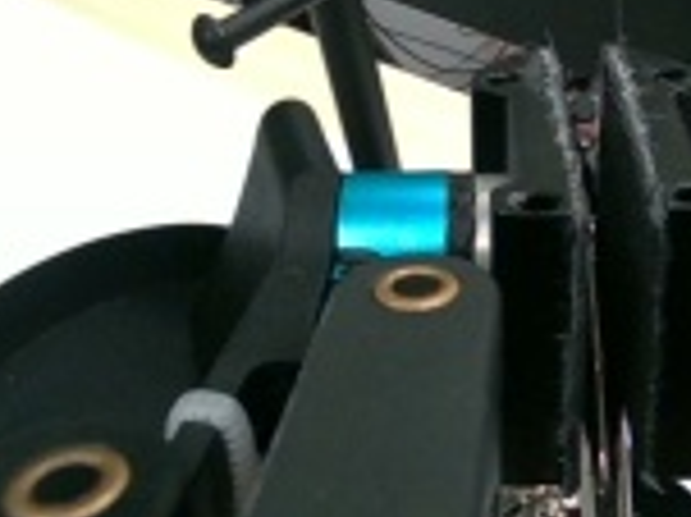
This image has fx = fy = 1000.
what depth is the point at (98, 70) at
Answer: ~21.4 inches
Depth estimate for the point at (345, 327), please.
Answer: ~2.7 inches
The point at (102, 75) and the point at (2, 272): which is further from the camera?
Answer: the point at (102, 75)
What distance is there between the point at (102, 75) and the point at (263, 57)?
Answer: ~3.3 inches
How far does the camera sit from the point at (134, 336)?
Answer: ~14.9 inches
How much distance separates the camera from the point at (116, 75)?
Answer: ~21.2 inches
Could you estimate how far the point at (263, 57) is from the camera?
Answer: ~21.2 inches
